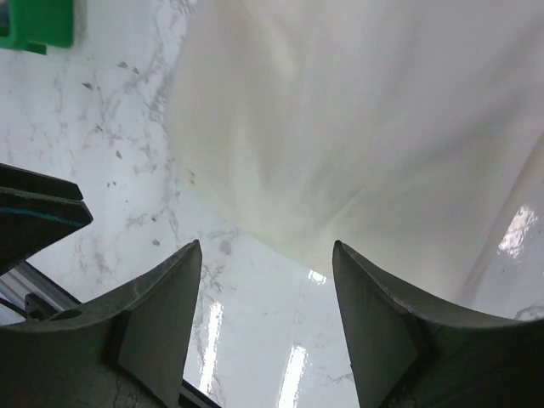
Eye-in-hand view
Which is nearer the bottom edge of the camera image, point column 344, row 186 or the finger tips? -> the finger tips
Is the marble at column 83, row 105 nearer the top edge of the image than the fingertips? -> yes
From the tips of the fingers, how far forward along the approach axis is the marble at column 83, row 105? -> about 25.3 centimeters
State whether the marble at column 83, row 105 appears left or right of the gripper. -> left
